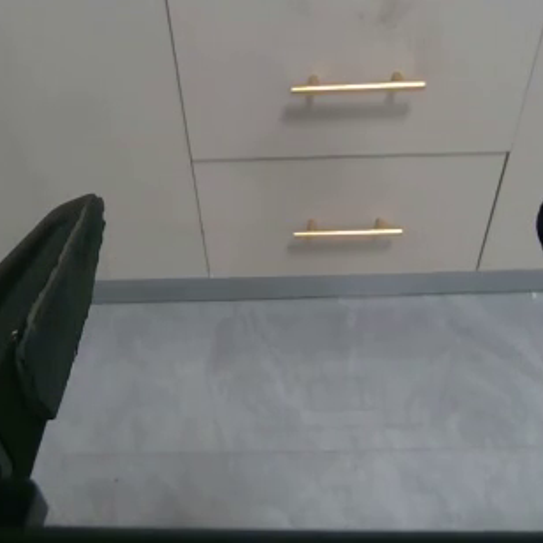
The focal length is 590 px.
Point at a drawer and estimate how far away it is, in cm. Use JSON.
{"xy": [429, 193], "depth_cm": 77.1}
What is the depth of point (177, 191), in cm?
77.9
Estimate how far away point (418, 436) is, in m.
0.797
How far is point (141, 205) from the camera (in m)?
0.798
